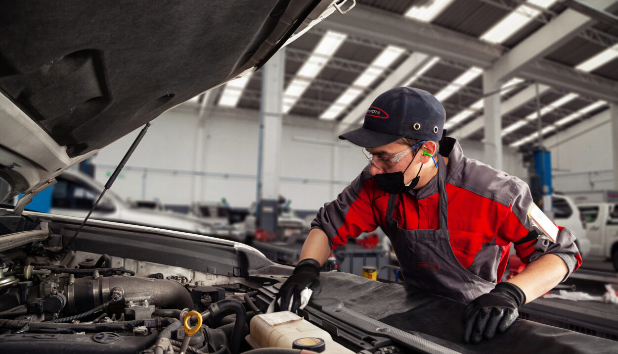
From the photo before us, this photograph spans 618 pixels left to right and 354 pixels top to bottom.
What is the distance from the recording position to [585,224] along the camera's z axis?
301 inches

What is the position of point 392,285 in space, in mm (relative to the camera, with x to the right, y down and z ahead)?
(311, 404, 1401)

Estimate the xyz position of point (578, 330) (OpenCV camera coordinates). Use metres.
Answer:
(1.53, 0.87, 2.14)

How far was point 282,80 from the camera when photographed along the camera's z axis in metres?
7.85

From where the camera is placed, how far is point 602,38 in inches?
390

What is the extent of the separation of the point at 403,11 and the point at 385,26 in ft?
2.11

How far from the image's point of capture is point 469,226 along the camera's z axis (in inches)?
57.4

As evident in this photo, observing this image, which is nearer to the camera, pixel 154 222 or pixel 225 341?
pixel 225 341

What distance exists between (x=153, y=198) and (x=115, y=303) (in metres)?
14.1

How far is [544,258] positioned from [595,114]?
19.6m

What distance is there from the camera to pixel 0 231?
137 centimetres

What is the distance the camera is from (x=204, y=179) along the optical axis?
15148 millimetres

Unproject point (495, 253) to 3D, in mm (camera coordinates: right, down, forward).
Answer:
(754, 307, 1517)

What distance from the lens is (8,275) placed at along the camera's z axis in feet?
4.05

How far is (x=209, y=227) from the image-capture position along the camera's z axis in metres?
6.59

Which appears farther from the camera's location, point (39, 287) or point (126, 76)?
point (39, 287)

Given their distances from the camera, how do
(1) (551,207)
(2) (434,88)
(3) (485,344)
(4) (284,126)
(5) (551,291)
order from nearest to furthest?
(3) (485,344) → (5) (551,291) → (1) (551,207) → (2) (434,88) → (4) (284,126)

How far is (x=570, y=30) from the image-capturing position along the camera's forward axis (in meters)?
7.71

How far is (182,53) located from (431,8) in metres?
8.48

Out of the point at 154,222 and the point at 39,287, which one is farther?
the point at 154,222

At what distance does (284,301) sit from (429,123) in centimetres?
84

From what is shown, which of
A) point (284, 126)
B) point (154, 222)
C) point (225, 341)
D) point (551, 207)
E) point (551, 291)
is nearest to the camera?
point (225, 341)

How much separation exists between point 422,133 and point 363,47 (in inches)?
389
